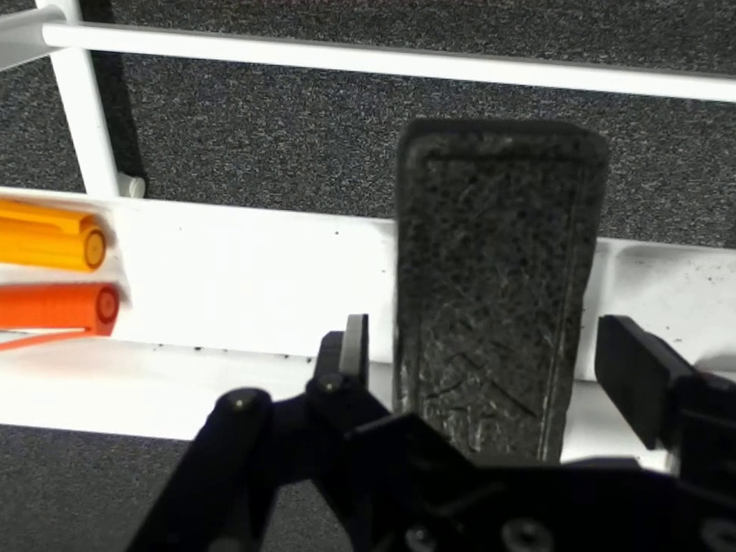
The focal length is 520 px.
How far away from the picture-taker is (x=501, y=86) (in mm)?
887

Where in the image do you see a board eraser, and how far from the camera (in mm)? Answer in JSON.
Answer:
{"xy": [496, 230], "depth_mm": 136}

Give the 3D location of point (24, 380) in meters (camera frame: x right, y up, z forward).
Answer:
(-0.125, -0.038, 0.194)

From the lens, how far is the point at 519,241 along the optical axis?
136 millimetres

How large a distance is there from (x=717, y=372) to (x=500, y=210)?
12.3 centimetres

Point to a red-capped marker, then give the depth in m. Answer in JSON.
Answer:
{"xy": [47, 306], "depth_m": 0.183}

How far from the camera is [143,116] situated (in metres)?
0.961

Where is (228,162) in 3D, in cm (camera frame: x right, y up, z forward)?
(-26.4, 21.5, 99.8)

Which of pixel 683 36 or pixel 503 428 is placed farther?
pixel 683 36

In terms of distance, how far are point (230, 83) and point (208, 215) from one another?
0.834 meters

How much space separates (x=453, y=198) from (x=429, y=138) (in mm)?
16

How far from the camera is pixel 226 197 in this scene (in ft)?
3.407

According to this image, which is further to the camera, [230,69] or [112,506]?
[112,506]

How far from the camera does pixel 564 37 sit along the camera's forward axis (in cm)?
83.9

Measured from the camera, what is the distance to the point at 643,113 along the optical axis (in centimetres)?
89.4

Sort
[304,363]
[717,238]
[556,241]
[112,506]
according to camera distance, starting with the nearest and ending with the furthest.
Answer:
[556,241] → [304,363] → [717,238] → [112,506]

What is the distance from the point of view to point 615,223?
1011mm

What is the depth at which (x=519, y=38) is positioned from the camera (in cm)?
84.5

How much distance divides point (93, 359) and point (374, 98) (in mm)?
801
